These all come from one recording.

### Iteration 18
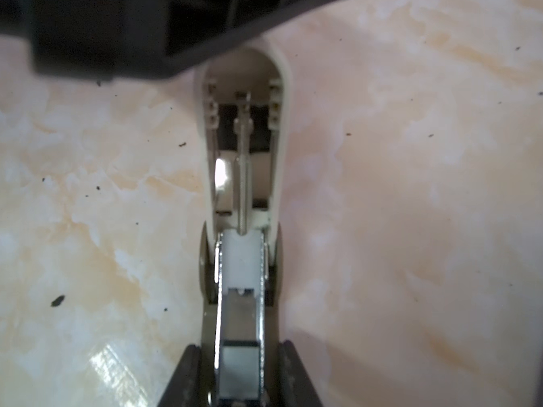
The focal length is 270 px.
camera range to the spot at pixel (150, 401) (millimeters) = 92
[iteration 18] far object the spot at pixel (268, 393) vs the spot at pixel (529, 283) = spot at pixel (529, 283)

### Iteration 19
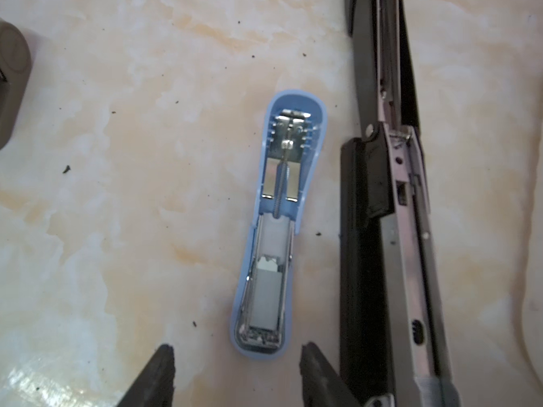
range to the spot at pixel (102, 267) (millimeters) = 122
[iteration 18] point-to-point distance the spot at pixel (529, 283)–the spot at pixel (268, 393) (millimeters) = 104

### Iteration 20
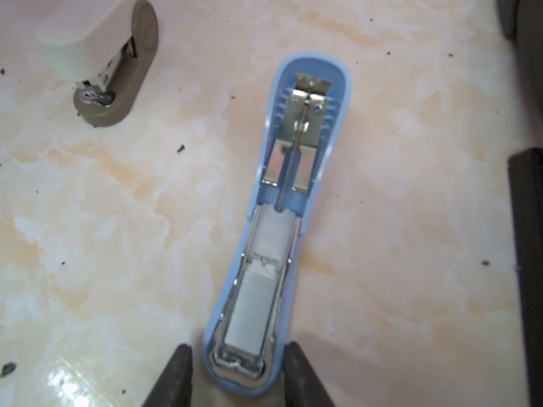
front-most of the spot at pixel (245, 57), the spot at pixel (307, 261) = spot at pixel (307, 261)

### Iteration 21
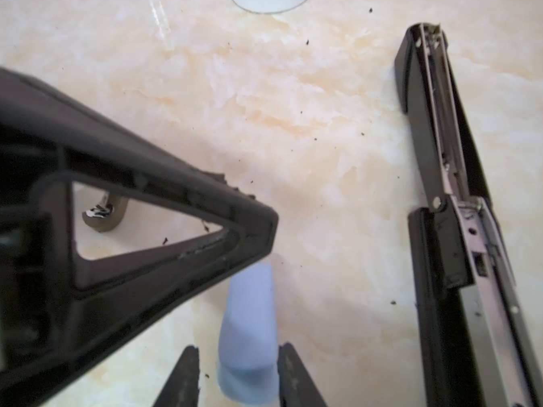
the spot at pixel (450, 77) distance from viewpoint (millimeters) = 192
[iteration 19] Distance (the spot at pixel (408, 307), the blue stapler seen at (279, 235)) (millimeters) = 57

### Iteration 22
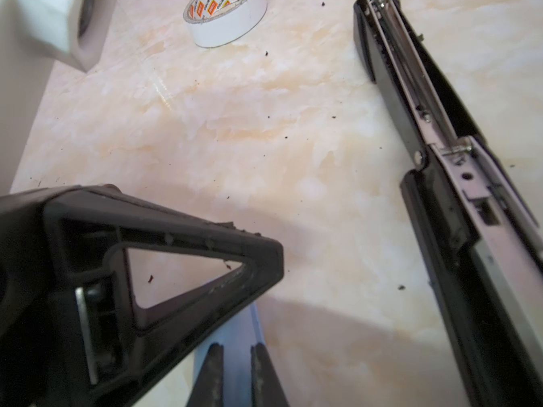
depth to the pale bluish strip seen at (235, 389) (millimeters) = 104
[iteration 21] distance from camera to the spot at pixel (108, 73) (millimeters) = 239
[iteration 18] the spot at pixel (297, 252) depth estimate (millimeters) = 113
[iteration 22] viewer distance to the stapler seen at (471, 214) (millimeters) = 109
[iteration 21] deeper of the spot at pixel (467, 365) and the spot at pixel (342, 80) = spot at pixel (342, 80)
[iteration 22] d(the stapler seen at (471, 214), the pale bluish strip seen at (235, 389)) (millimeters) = 107
